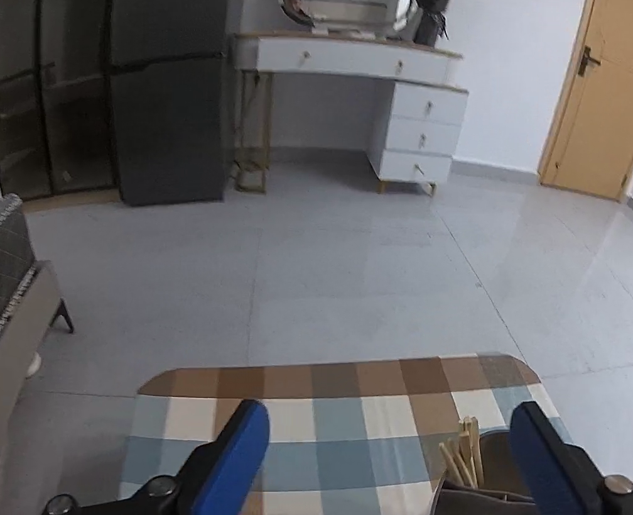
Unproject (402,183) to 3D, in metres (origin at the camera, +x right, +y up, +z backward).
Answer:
(0.438, 0.392, -1.964)

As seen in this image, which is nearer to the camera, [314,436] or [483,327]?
[314,436]

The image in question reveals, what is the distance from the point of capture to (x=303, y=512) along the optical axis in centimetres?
34.5

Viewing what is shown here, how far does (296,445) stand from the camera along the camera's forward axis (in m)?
0.415

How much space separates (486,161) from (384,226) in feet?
3.608

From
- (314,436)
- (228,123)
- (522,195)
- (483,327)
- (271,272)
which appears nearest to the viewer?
(314,436)

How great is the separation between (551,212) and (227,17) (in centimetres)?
191.6

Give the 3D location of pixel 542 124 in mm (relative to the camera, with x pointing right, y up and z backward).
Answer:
(1366, 897, -2049)

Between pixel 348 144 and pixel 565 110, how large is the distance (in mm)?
1412

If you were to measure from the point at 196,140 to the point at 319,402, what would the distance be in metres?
1.340

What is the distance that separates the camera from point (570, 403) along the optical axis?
33.25 inches

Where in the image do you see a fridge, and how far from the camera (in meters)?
(169,69), 1.315 meters

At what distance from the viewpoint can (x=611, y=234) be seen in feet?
5.893

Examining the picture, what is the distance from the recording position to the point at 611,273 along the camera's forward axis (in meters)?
1.433

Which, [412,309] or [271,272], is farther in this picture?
[271,272]

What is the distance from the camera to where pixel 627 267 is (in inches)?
59.10

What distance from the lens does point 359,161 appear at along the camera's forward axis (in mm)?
2152

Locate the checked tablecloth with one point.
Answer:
(325, 447)

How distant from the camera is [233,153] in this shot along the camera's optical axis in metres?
1.880
